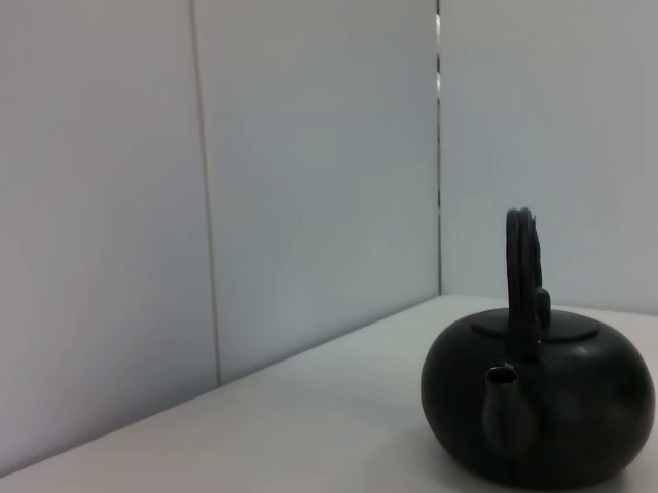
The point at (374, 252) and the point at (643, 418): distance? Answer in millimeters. 415 millimeters
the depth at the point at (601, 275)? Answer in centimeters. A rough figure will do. 75 centimeters
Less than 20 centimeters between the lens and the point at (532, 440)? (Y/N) N
